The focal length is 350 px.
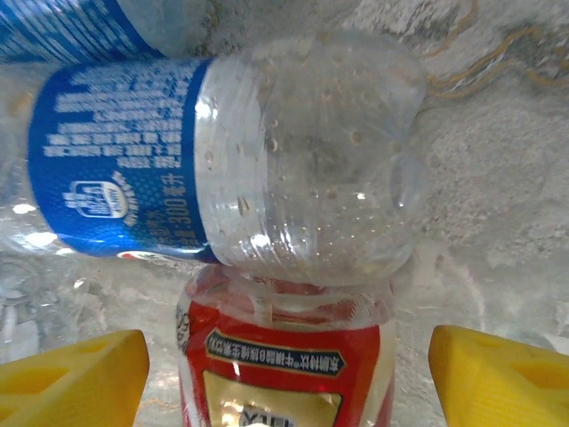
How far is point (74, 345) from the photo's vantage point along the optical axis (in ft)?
0.263

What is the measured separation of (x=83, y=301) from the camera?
14.6cm

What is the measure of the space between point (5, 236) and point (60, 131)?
0.034 metres

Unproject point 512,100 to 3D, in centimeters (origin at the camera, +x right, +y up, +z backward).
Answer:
(7.4, 3.7, -11.2)

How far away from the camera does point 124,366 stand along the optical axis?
8.2 centimetres

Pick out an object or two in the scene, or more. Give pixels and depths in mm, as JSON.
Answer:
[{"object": "red-labelled bottle", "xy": [284, 365], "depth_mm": 74}, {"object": "blue-labelled bottle", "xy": [222, 151], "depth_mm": 71}]

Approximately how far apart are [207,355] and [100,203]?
41 mm

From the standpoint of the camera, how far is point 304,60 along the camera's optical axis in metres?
0.074

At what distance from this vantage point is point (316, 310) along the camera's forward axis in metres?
0.077

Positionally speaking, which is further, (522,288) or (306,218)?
(522,288)

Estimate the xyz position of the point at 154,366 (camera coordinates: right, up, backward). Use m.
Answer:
(-0.056, -0.064, -0.146)

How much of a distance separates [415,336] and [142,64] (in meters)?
0.123

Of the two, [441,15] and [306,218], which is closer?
[306,218]

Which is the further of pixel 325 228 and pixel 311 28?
pixel 311 28

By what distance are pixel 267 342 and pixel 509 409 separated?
4.7 centimetres

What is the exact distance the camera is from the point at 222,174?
71 mm

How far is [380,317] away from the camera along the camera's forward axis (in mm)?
78

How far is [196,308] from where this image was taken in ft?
0.274
